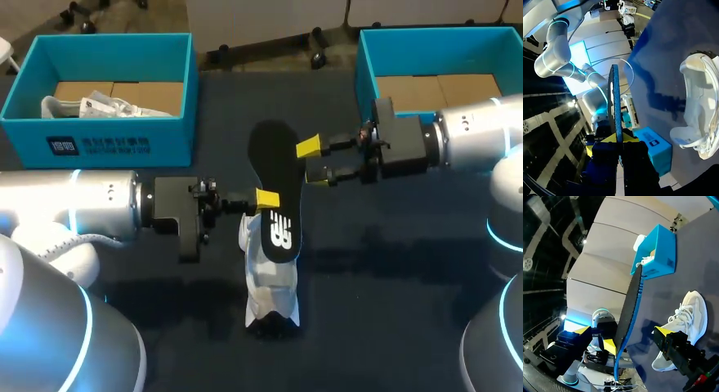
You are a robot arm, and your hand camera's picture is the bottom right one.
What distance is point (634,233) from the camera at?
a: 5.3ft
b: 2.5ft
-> a
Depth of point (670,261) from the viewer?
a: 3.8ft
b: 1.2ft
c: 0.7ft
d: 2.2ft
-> b
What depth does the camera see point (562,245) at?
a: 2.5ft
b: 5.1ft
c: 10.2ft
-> c
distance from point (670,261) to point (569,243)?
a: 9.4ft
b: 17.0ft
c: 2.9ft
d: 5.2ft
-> b
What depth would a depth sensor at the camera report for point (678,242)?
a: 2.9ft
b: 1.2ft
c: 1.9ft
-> b
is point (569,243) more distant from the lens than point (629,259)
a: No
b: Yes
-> b
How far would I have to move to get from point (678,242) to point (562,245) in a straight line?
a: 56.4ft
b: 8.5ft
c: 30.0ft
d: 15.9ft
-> d
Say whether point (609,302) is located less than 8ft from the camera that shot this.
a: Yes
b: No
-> a
